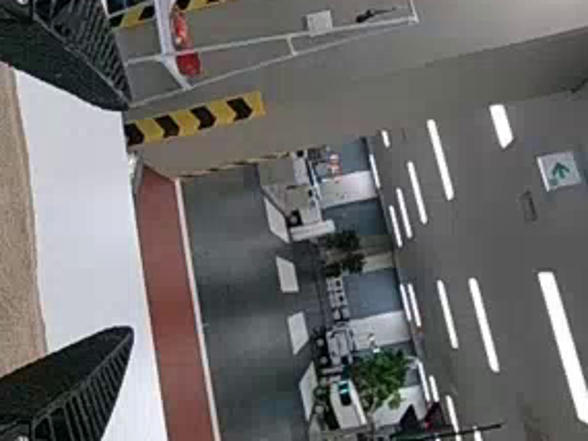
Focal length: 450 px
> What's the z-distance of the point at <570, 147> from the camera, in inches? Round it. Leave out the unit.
118
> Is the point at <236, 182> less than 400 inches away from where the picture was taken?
yes
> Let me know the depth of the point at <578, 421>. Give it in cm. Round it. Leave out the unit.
375
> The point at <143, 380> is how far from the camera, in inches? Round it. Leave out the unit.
20
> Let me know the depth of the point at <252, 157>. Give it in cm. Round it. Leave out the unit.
291
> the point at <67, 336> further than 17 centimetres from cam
yes
